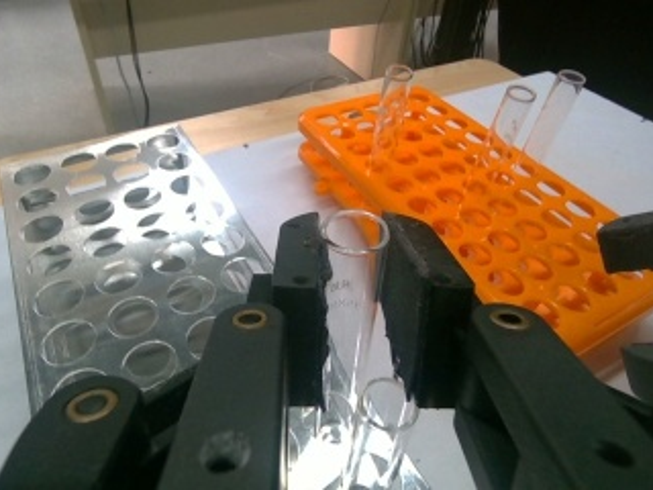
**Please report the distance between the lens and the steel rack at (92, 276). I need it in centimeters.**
18 cm

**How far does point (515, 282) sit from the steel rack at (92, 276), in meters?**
0.20 m

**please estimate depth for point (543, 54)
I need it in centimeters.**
126 cm

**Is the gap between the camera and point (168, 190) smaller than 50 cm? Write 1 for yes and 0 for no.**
1

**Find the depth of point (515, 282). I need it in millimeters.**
232 mm

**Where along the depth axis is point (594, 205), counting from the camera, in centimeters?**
28 cm

